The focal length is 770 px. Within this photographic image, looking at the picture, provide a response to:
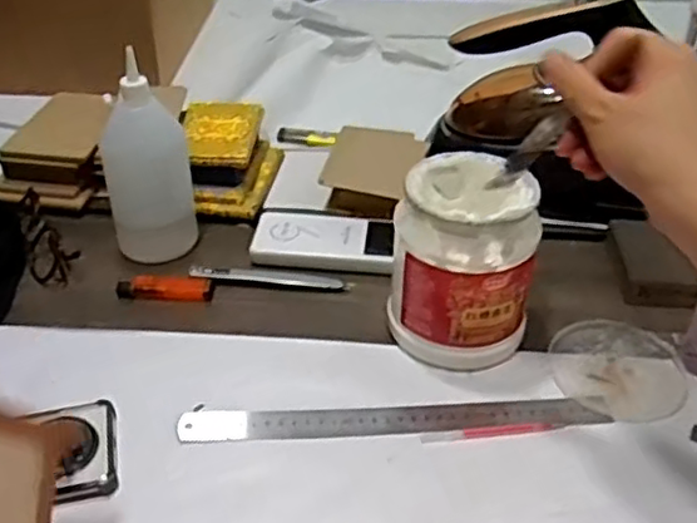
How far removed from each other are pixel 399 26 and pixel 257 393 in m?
0.752

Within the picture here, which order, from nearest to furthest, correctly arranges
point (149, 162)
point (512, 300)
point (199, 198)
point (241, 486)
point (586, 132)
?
1. point (586, 132)
2. point (241, 486)
3. point (512, 300)
4. point (149, 162)
5. point (199, 198)

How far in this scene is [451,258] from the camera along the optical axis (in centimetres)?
56.3

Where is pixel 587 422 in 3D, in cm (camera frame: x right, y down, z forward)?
(17.9, 12.0, 58.6)

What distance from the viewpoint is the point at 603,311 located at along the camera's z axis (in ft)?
2.264

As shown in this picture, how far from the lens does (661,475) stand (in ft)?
1.769

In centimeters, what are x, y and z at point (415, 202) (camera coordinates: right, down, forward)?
(5.0, -4.4, 57.2)

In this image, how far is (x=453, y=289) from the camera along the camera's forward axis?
579mm

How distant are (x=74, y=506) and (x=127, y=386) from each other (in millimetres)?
111

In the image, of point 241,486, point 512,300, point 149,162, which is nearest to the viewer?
point 241,486

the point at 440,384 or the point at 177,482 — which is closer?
the point at 177,482

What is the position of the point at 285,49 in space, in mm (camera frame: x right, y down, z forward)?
(-82, -276, 991)

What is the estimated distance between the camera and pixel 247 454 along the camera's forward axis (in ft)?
1.838

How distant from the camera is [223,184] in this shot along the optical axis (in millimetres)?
787

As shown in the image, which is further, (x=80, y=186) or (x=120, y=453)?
(x=80, y=186)

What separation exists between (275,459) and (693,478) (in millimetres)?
291

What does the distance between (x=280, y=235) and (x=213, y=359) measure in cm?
16.1

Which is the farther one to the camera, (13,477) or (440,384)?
(440,384)

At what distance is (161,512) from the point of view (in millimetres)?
517

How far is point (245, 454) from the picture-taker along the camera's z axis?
561mm

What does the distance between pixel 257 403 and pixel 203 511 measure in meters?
0.101

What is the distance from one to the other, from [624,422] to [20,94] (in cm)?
83.0

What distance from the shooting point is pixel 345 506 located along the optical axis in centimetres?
51.6
